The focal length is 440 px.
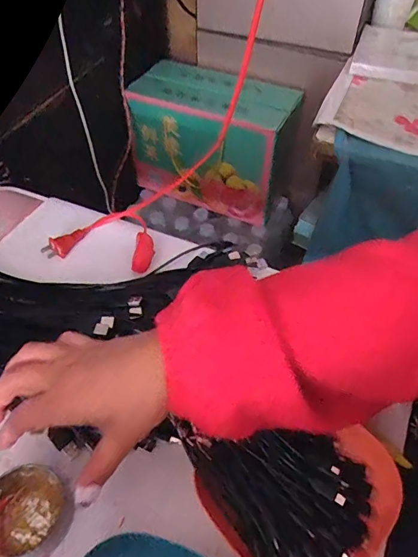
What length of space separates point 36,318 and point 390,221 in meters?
0.528

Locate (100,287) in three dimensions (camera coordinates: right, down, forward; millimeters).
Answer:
(-117, 10, 477)

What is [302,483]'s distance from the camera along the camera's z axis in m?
0.337

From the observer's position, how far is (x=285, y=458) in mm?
347

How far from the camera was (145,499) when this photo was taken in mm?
354

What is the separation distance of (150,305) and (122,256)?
0.088 m

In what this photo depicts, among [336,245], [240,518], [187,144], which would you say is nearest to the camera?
[240,518]

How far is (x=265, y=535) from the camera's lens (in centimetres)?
30.8

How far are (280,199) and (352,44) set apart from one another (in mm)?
330

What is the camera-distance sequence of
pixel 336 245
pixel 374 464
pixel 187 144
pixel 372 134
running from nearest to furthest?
pixel 374 464
pixel 372 134
pixel 336 245
pixel 187 144

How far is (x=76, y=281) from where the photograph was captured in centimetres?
48.7

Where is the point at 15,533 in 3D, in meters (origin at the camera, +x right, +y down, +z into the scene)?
(-0.150, 0.198, 0.343)

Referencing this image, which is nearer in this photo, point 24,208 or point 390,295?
point 390,295

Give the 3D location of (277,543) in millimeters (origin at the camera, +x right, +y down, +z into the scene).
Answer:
(47, 182, 304)

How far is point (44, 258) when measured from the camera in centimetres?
52.2

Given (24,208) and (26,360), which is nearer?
(26,360)

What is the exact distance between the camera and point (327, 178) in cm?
91.6

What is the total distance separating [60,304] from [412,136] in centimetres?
54.9

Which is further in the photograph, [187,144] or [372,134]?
[187,144]

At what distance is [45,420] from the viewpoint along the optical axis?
308mm

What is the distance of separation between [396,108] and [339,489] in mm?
595

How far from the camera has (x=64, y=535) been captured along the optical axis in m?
0.344

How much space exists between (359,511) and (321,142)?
0.497 metres
